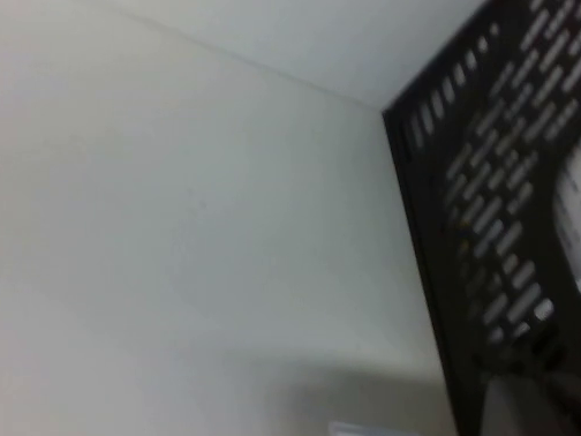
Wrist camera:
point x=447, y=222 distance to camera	18.0 inches
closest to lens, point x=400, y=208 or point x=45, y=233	Point x=45, y=233
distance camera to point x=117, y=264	13.9 inches
